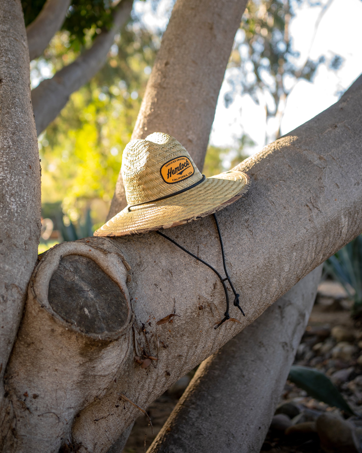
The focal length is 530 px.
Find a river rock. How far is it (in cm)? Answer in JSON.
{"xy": [301, 428], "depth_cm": 197.7}
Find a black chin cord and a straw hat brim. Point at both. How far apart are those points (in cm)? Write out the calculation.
Black chin cord: pixel (217, 273), depth: about 124.0 cm
Straw hat brim: pixel (179, 206), depth: about 124.0 cm
Offset in the image plane: about 18.0 cm
Depth offset = 124.0 - 124.0 = 0.0 cm
Total distance = sqrt(offset in the image plane^2 + depth offset^2) = sqrt(18.0^2 + 0.0^2) = 18.0 cm
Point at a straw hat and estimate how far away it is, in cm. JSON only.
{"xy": [164, 181], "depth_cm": 130.2}
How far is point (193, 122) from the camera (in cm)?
177.9
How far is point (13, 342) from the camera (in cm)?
108.5
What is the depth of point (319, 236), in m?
1.350
